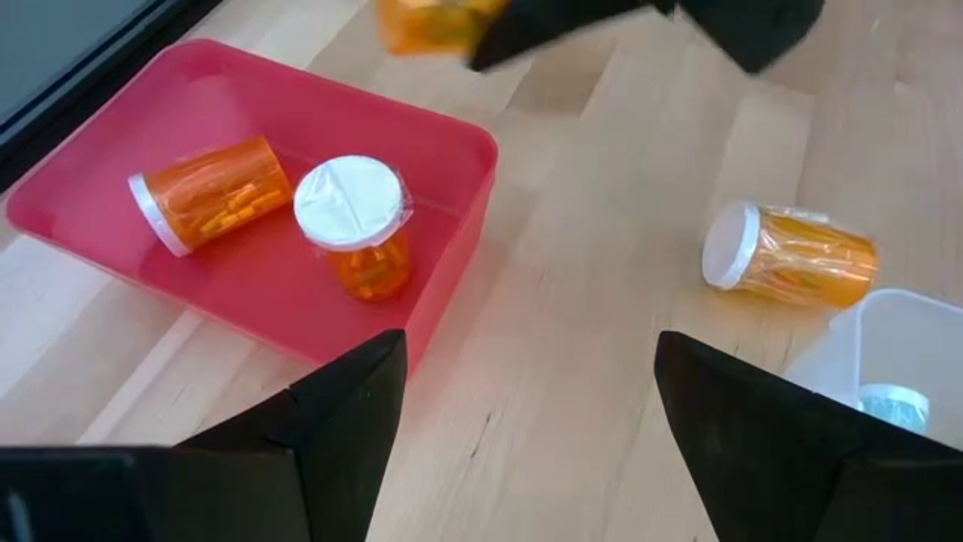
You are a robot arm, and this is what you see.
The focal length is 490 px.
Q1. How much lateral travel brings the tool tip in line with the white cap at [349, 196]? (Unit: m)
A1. About 0.067 m to the left.

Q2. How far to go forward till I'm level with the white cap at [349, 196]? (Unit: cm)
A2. 10.6 cm from the fingertips.

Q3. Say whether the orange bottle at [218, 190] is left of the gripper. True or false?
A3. true

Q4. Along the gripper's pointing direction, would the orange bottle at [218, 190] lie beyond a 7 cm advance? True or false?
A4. true

